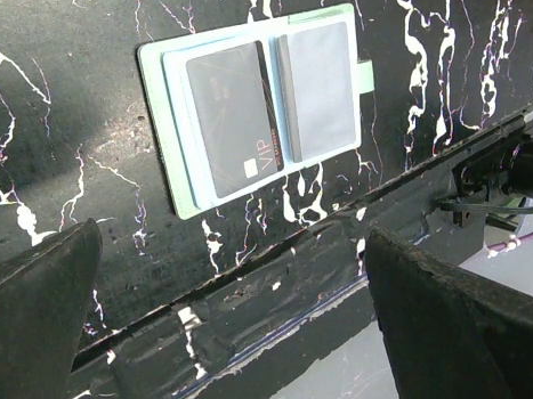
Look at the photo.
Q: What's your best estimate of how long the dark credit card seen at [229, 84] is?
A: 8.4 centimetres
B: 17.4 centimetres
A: A: 8.4 centimetres
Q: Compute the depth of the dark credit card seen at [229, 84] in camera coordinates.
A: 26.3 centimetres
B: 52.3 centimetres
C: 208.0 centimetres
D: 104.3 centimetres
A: A: 26.3 centimetres
